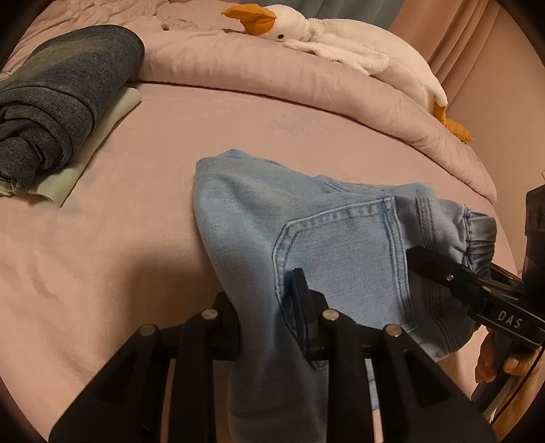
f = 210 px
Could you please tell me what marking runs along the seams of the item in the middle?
Lines of stitching

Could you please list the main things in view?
There is a blue garment, a dark bundle of fabric on a pale green cloth, a white plush toy with orange parts, pink bedding, a black gripper and part of a hand.

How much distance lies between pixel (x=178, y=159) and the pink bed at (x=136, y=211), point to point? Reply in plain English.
roughly 2.4 inches

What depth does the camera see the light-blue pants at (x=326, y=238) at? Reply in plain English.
Looks like 4.9 inches.

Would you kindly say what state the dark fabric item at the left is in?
Rolled up

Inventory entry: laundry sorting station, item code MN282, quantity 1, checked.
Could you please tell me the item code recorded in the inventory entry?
The item code recorded in the entry is MN282.

